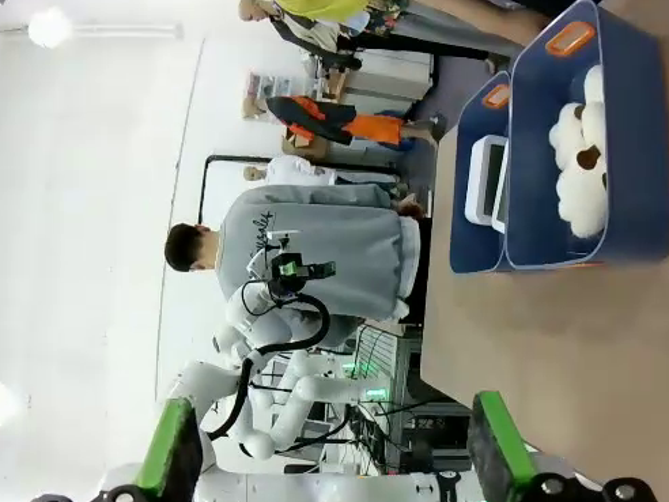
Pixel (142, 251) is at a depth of 4.22 m.
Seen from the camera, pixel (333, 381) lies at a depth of 2.23 m.
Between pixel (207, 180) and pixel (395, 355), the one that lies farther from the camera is pixel (207, 180).
